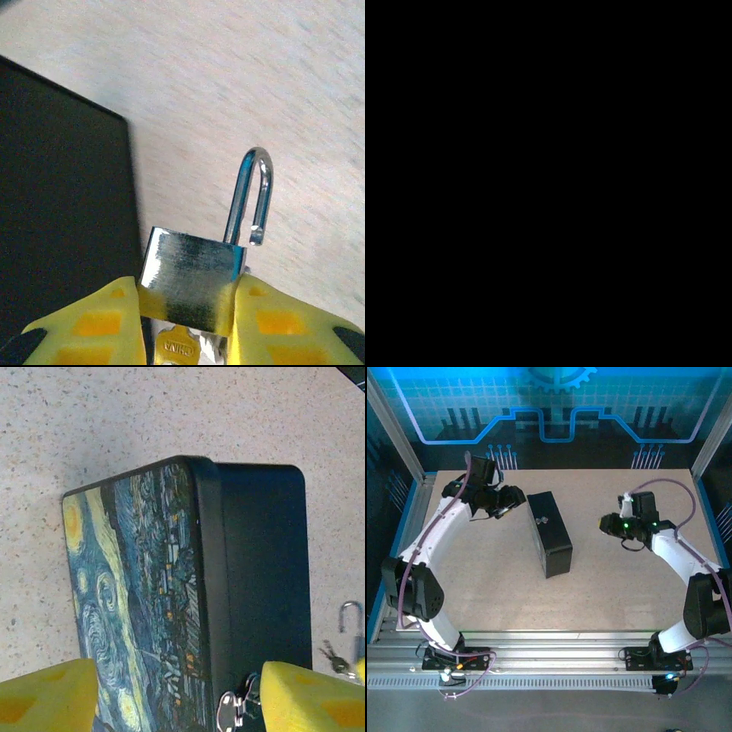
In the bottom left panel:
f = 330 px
- wrist cam: the metal latch at x=229, y=715 above or below the jaws' center line, how far
Report lengths in cm.
- Moving 6.7 cm down aligns it.
- how much to nudge the hand left or right for the metal latch at x=229, y=715
Report lengths in cm.
- 2.5 cm right, more or less.
- How far forward of the tool tip is the metal latch at x=229, y=715, along the tool axis? Report lengths in cm.
- The metal latch at x=229, y=715: 4.0 cm.
